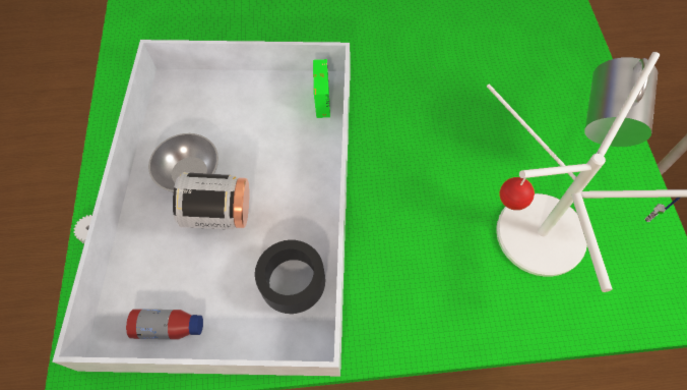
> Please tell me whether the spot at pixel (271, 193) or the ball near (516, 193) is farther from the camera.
spot at pixel (271, 193)
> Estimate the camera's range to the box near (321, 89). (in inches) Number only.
37.6
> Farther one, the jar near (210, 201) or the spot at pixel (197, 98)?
spot at pixel (197, 98)
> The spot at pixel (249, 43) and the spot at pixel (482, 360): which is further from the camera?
spot at pixel (249, 43)
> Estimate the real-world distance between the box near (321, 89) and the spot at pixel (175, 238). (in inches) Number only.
14.5
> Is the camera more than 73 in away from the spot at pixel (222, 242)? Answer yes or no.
No
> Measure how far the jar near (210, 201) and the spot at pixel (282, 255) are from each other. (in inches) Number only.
5.5
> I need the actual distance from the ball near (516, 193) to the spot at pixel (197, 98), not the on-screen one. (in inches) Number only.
26.2
